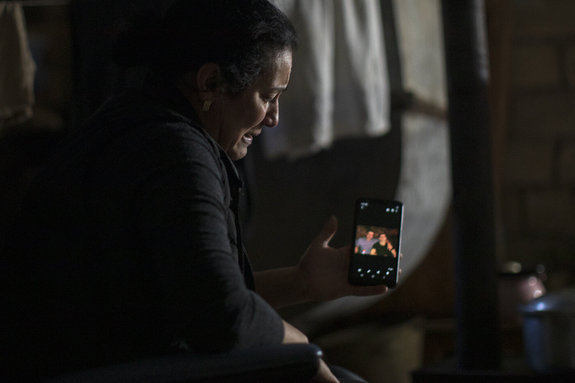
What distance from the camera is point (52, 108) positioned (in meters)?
2.11

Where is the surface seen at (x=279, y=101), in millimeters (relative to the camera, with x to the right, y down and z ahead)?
(-25, -277, 2126)

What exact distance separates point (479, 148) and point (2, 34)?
4.29ft

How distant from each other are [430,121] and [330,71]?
1.86ft

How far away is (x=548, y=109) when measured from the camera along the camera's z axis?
3.32 m

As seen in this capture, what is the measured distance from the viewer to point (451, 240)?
275 centimetres

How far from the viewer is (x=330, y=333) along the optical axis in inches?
104

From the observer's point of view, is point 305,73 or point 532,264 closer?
point 305,73

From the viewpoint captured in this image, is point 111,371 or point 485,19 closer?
point 111,371

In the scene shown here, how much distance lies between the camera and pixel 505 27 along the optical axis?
3.11 m

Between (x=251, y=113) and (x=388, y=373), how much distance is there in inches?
71.8

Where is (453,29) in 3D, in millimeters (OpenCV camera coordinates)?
(420, -410, 1768)

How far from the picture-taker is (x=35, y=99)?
2.08 m

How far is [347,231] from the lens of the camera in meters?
2.39

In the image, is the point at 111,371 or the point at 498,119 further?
the point at 498,119

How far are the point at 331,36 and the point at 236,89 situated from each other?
3.97 ft

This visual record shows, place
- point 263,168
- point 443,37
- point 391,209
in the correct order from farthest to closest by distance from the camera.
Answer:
point 263,168 → point 443,37 → point 391,209

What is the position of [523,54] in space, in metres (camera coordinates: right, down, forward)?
(1.11, -0.65, 3.31)

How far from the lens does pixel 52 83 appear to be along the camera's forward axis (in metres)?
2.12

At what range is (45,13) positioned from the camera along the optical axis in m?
2.07

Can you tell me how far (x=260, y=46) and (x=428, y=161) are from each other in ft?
5.39

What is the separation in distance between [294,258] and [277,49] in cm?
149

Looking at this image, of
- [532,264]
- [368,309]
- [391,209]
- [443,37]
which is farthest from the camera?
[532,264]
